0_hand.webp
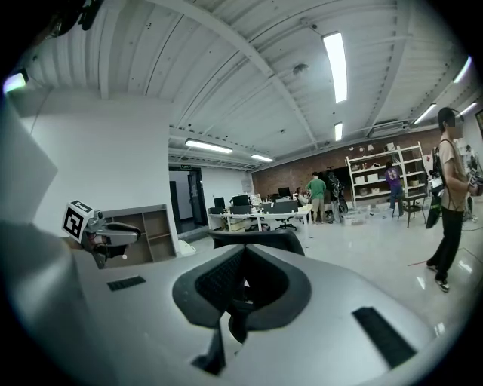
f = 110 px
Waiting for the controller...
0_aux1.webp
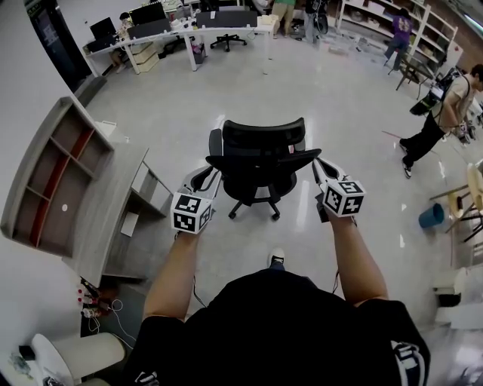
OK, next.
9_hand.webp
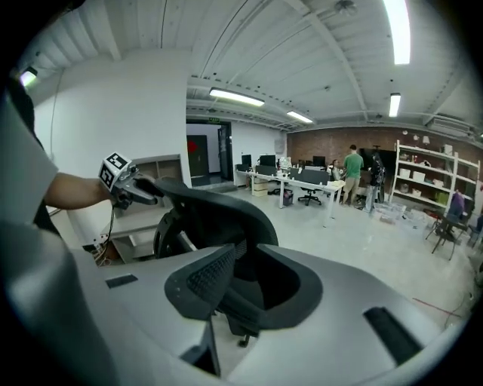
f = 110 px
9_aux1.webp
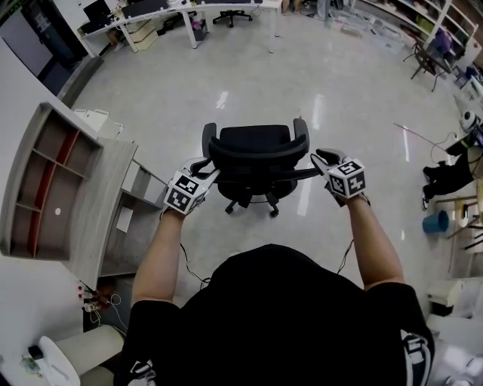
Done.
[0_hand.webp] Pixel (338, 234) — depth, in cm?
Approx. 221 centimeters.

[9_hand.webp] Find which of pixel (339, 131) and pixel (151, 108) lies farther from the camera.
Pixel (339, 131).

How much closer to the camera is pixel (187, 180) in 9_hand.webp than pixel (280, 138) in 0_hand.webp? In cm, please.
209 centimeters.

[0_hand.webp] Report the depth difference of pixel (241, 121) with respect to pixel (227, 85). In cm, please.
Approx. 104 centimeters.

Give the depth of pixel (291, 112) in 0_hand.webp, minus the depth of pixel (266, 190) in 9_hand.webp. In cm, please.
-173 centimeters.

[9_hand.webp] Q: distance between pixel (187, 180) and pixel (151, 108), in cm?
Approx. 101 centimeters.

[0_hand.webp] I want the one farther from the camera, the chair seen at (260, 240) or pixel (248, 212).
Pixel (248, 212).

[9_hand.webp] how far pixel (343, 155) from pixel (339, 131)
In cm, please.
Approx. 95 centimeters.

